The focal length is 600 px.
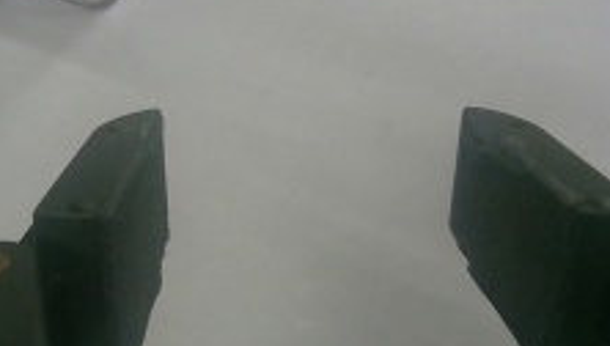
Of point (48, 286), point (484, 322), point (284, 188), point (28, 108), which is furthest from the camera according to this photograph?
point (28, 108)

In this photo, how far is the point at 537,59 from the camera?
0.173 m

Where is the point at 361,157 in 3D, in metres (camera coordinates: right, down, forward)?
(0.015, -0.004, 0.161)

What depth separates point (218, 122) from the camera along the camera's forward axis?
171mm

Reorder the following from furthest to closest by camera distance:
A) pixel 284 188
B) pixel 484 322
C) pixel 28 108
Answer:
pixel 28 108
pixel 284 188
pixel 484 322

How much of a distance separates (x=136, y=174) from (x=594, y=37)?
5.78 inches

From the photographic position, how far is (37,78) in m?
0.187

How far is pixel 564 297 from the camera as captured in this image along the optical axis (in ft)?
0.255

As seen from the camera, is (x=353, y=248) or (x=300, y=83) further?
(x=300, y=83)

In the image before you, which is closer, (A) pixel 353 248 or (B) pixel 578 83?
(A) pixel 353 248

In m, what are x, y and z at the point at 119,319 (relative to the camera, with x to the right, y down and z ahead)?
(-0.024, 0.019, 0.077)

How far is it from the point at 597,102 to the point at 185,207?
0.113 metres

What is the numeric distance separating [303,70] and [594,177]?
0.110 metres

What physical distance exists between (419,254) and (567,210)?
72mm

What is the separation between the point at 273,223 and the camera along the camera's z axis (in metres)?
0.153

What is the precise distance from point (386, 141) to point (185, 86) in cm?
6.3

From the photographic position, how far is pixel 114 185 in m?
0.078

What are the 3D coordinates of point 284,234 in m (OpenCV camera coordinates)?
(-0.005, 0.015, 0.151)

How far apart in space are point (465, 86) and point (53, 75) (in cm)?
12.7

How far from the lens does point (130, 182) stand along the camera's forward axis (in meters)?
0.081

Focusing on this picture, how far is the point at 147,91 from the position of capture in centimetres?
18.0

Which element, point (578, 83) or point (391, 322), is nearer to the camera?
point (391, 322)

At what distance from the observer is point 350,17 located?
188mm
